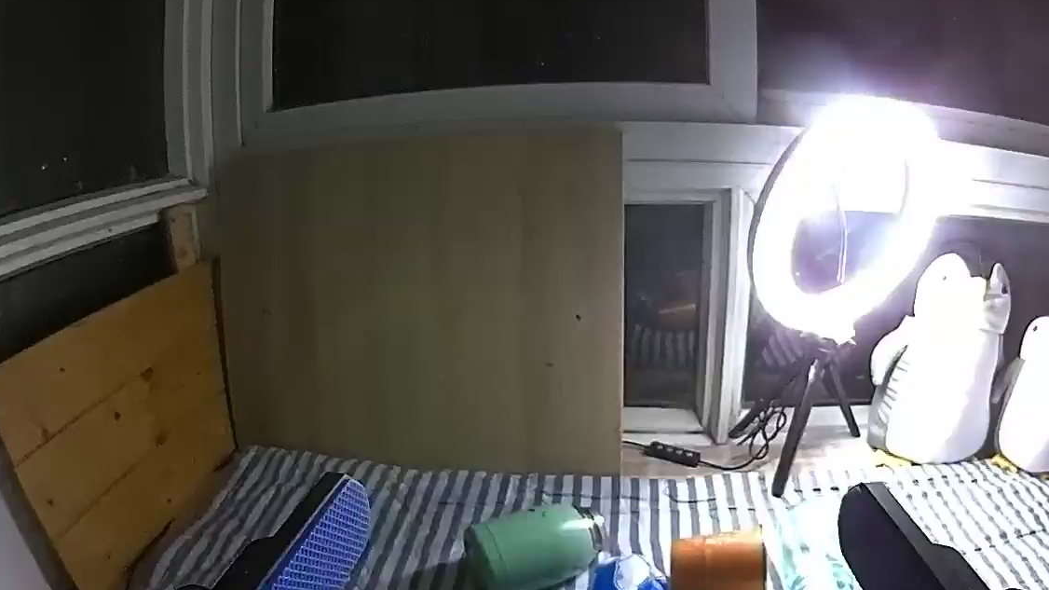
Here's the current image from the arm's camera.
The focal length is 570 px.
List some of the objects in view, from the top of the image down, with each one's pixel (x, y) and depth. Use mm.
ring light: [863, 153]; 624 mm
wooden board: [447, 301]; 666 mm
penguin plush toy: [933, 375]; 656 mm

